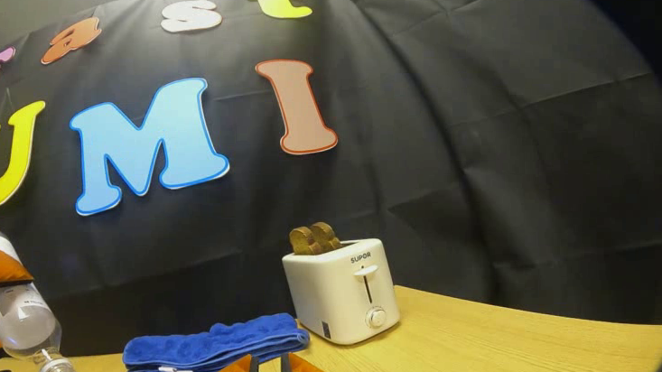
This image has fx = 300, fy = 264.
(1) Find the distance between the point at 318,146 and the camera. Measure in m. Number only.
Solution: 0.765
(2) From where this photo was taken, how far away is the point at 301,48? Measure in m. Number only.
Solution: 0.869
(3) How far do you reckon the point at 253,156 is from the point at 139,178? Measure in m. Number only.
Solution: 0.283
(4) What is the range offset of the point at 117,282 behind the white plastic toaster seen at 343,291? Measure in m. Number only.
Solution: 0.081
